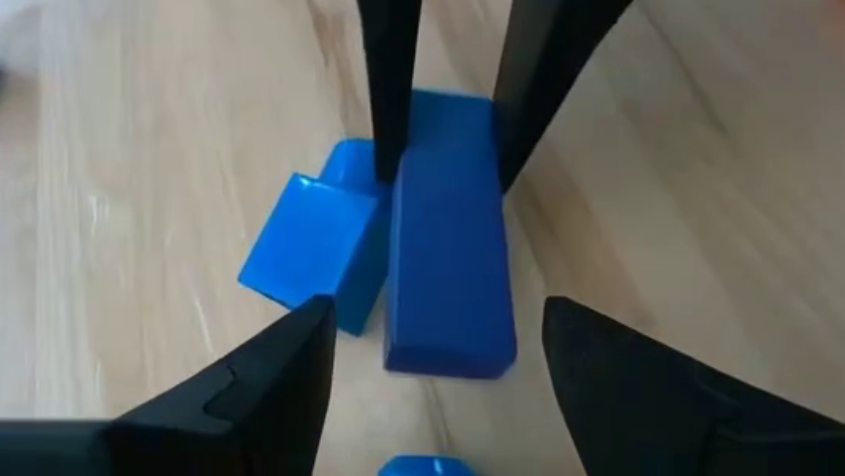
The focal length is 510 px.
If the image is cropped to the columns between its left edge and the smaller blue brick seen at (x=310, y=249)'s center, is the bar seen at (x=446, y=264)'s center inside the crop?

no

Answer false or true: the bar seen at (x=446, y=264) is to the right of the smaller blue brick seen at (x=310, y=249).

true

